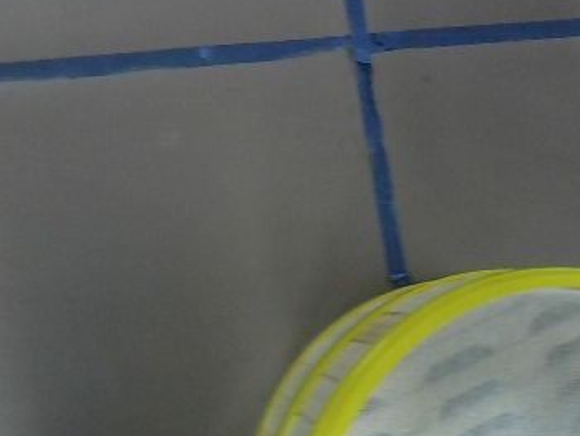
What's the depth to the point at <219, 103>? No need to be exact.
Roughly 38 cm.
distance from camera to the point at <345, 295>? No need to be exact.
Roughly 38 cm.
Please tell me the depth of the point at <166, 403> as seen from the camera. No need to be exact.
Roughly 36 cm.
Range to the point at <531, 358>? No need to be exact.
Roughly 30 cm.
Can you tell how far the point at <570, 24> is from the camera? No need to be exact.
Roughly 42 cm.
